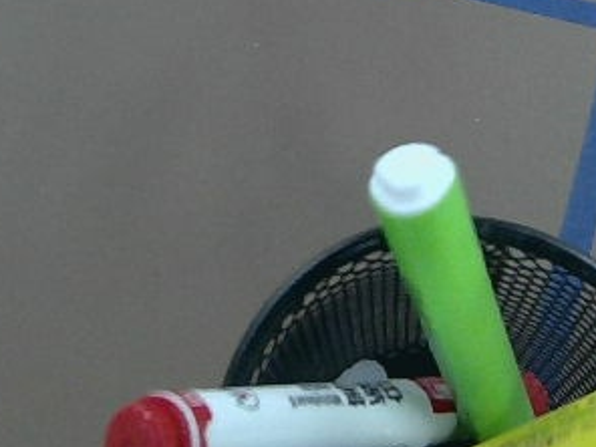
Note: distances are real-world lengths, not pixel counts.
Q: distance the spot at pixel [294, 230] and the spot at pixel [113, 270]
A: 6cm
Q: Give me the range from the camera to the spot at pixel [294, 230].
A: 29cm
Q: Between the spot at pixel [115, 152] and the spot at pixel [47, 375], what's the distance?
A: 7cm
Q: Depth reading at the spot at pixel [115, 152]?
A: 31cm
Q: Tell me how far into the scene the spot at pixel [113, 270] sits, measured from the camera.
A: 29cm
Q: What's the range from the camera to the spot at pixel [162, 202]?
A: 30cm
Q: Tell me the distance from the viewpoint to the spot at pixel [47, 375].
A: 28cm
